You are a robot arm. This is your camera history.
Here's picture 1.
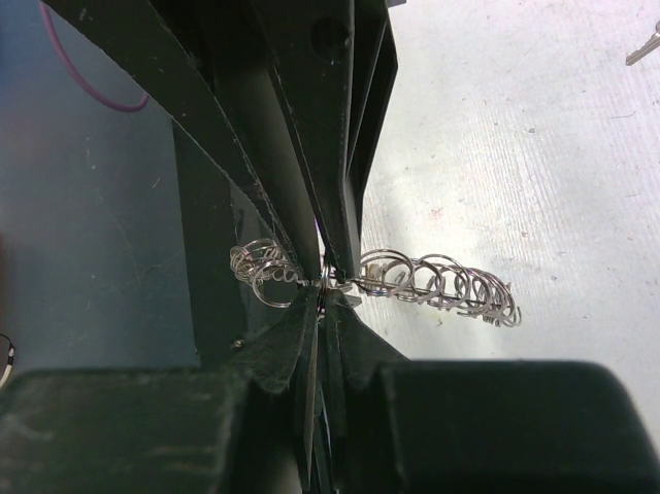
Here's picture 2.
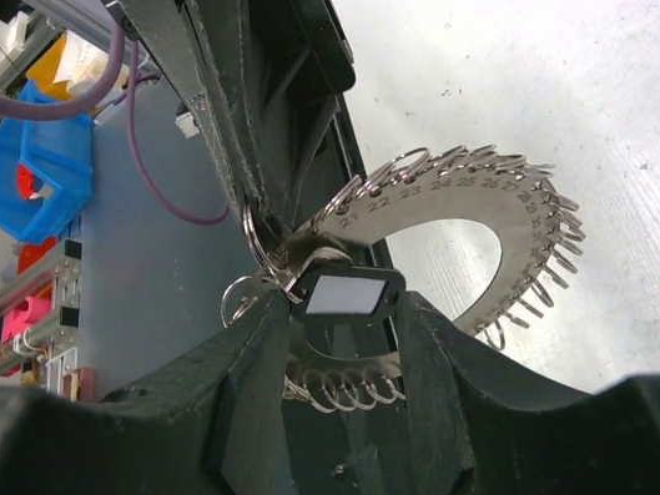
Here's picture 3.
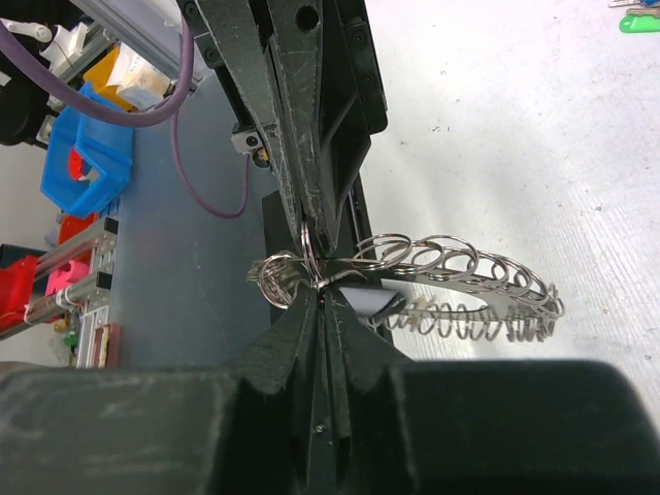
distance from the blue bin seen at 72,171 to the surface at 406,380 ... 40.5 in
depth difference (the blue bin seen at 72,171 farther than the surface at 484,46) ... 15.1 in
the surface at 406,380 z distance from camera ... 1.3 in
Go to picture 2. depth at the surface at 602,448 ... 1.5 in
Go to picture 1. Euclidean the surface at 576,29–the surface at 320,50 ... 15.2 in
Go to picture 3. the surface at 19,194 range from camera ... 87.6 in
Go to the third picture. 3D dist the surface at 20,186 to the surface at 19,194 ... 1.7 in
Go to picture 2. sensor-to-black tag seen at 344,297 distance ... 6.0 in
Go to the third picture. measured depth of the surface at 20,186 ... 88.0 in
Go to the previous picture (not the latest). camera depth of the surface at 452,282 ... 16.8 in
